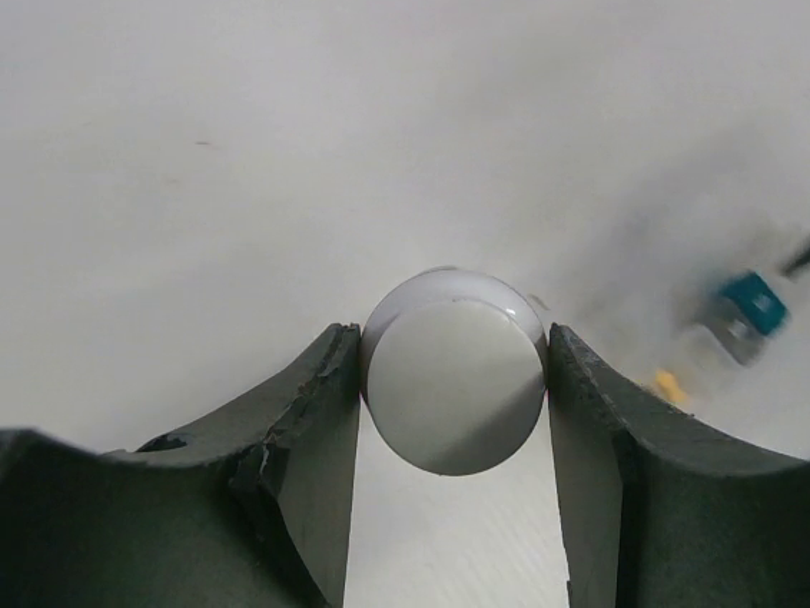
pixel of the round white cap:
455,401
